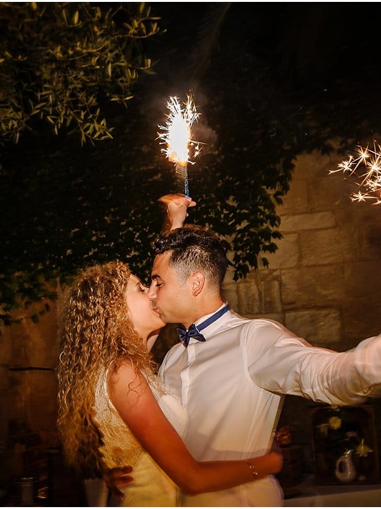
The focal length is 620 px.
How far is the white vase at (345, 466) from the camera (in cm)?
297.9
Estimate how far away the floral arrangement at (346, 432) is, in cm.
302.1
